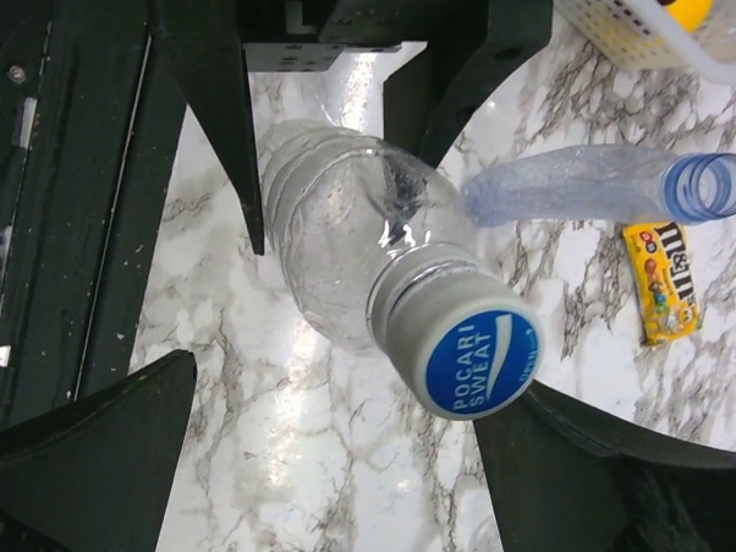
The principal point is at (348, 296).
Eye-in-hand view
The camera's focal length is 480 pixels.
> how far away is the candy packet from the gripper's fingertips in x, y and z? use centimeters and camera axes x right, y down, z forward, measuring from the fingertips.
(30.0, -3.5, 29.0)
